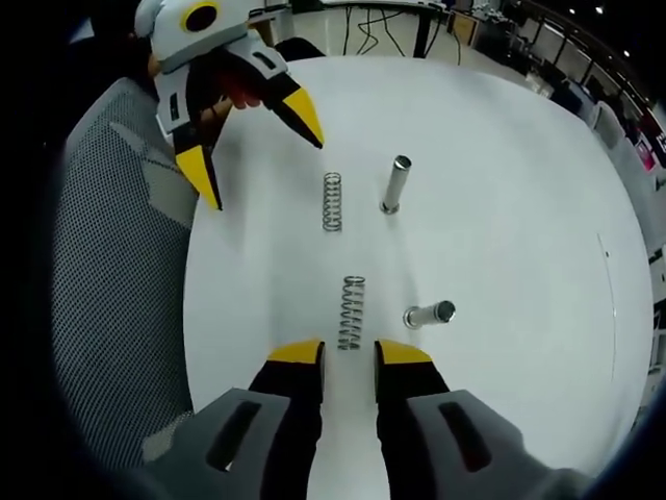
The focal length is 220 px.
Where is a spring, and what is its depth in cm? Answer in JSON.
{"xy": [355, 283], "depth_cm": 16.3}
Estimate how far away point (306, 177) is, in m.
0.203
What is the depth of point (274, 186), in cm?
20.1
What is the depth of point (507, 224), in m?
0.178
